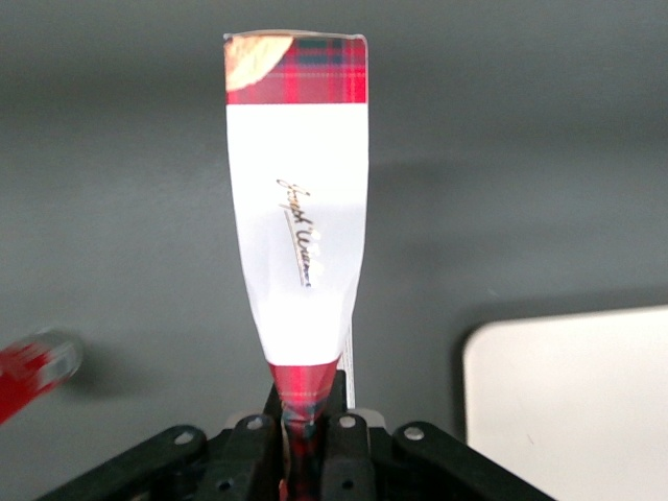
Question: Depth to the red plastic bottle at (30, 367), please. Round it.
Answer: roughly 33 cm

